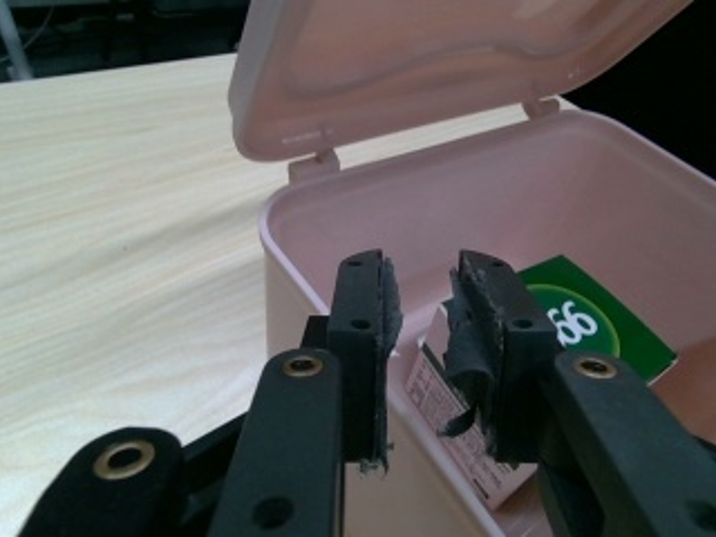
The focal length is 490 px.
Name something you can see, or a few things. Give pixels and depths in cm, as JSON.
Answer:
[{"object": "packet", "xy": [578, 325], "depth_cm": 21.6}]

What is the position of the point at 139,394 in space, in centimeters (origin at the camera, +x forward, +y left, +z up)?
(25.2, 11.1, -6.5)

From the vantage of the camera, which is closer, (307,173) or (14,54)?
(307,173)

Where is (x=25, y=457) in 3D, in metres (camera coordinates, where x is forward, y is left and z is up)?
(0.225, 0.150, -0.086)

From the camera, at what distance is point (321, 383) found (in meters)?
0.07

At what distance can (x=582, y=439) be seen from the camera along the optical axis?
6.0cm

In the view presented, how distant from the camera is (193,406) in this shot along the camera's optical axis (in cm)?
25.2

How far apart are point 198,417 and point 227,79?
368mm

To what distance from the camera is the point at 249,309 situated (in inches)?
11.77

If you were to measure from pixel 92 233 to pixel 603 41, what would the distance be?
1.057ft

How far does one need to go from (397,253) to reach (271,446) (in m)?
0.19

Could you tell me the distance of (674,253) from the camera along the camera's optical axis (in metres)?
0.26

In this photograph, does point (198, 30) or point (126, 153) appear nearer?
point (126, 153)

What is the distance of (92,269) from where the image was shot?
1.000ft

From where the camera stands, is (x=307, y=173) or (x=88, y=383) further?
(x=88, y=383)

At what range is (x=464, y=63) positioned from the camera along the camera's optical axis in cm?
20.7

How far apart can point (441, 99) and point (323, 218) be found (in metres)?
0.08

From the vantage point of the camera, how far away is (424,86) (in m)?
0.21
